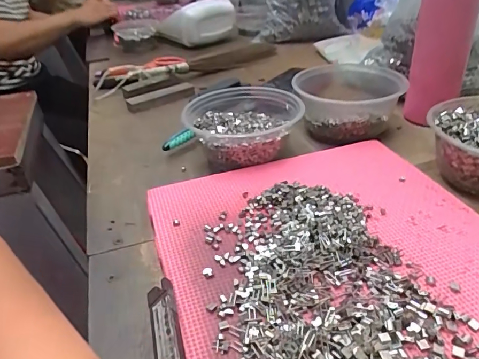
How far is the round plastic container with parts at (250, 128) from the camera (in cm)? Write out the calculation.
Endpoints: (183, 126), (304, 103)
True size: about 14.5 cm
Size in the image = sqrt((304 - 183)^2 + (126 - 103)^2) = 123 px
Focal length: about 400 px
Distance = focal length * true size / size in the image = 400 * 14.5 / 123 = 47.2 cm
